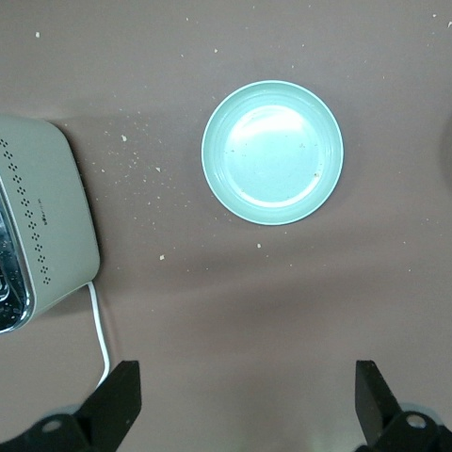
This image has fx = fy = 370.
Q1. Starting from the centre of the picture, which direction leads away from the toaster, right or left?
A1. right

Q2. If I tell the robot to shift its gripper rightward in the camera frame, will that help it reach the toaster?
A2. no

